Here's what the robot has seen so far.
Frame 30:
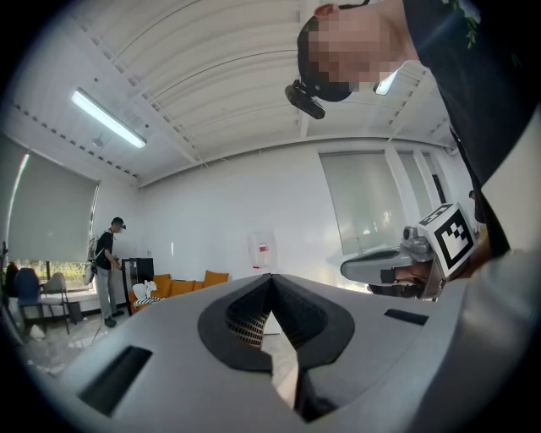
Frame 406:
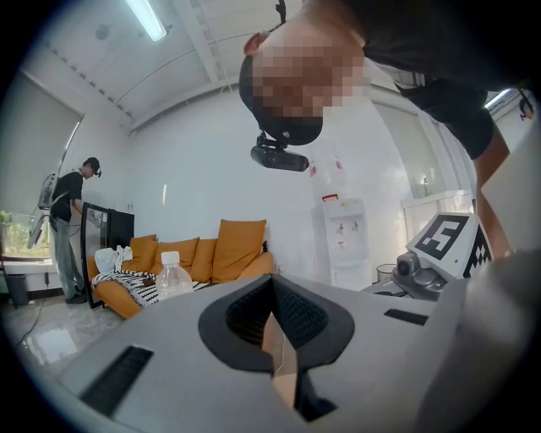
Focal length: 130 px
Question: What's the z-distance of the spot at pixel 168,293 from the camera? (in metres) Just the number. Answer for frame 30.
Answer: 1.63

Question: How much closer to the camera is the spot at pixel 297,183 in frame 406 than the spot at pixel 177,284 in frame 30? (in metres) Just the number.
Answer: 0.59

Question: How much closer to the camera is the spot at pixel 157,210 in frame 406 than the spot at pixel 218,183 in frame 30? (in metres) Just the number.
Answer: 0.94

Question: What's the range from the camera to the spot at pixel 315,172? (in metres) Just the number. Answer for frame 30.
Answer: 2.00

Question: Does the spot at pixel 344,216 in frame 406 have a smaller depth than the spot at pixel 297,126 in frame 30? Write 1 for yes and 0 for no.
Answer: 1

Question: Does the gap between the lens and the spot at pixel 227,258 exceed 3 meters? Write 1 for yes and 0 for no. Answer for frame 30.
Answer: 0

